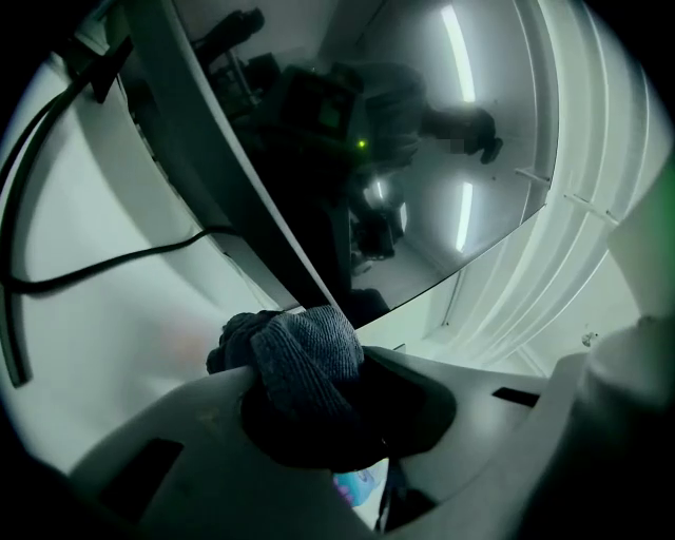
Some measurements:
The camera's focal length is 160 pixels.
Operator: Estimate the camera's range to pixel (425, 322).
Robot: 1.35 meters, roughly.
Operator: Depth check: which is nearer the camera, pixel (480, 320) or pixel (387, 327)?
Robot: Pixel (387, 327) is in front.
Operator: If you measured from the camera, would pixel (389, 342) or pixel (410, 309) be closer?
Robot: Pixel (410, 309) is nearer the lens.
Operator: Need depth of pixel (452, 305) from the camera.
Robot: Maybe 1.37 meters.
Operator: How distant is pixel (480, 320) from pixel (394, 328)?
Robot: Looks like 1.07 meters.
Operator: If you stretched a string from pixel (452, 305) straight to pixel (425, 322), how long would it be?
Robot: Somewhere around 0.35 meters.
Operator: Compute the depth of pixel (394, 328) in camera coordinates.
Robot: Looks like 1.14 meters.
